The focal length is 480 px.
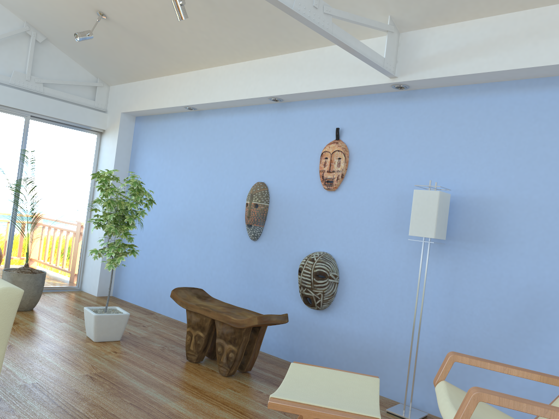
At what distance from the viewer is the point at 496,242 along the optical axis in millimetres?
3020

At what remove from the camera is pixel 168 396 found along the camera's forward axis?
2.93 metres

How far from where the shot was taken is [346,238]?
12.3 ft

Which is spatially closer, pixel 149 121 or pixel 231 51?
pixel 231 51

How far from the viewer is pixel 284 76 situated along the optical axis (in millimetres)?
4078

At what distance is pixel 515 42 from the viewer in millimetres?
2873

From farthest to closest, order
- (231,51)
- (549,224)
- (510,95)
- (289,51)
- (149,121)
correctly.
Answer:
1. (149,121)
2. (231,51)
3. (289,51)
4. (510,95)
5. (549,224)

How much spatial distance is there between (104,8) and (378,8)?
8.58 feet

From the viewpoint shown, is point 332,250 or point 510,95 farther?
point 332,250

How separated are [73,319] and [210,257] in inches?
54.2

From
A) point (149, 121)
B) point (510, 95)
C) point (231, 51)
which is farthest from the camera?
point (149, 121)

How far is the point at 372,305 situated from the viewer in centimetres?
354

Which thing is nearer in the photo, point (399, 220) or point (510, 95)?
point (510, 95)

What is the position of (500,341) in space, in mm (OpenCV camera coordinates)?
(1345, 803, 2950)

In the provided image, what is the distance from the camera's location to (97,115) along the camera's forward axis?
5864mm

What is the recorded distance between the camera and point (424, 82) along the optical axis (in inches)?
130

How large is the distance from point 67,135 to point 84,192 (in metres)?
0.71

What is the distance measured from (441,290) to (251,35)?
8.25 ft

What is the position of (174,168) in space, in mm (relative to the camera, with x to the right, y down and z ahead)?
(-1142, -444, 5290)

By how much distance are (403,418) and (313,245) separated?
1.46 meters

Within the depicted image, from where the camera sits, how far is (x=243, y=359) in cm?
355

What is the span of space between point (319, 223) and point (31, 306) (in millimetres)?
2893

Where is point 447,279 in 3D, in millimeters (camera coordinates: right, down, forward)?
(1113, 460, 3199)
